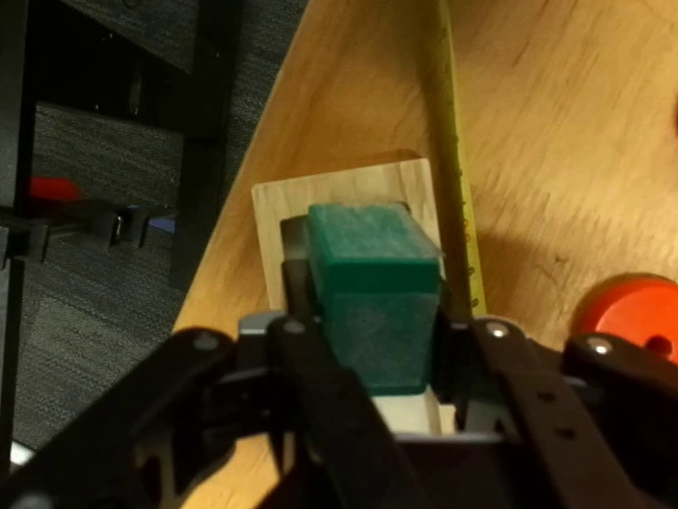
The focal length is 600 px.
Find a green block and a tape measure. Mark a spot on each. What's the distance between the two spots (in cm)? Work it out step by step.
Green block: at (375, 254), depth ~ 14.2 cm
Tape measure: at (451, 146), depth ~ 18.7 cm
Offset in the image plane ~ 4.6 cm
Depth offset = 18.7 - 14.2 = 4.5 cm
Total distance = sqrt(offset in the image plane**2 + depth offset**2) = sqrt(4.6**2 + 4.5**2) = 6.4 cm
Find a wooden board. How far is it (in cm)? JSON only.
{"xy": [390, 182], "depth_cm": 17.8}
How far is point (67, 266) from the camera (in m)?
1.18
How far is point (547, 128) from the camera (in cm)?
18.2
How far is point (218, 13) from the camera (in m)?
1.04
